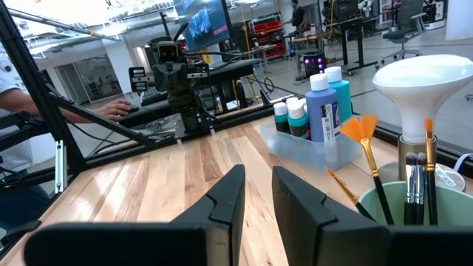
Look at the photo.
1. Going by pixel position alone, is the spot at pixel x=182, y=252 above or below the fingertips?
below
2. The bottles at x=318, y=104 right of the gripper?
yes
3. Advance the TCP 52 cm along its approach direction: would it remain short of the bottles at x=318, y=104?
no
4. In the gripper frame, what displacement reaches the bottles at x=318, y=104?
right by 11.8 cm, down by 3.3 cm and forward by 27.9 cm
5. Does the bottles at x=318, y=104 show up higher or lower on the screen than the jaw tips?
higher
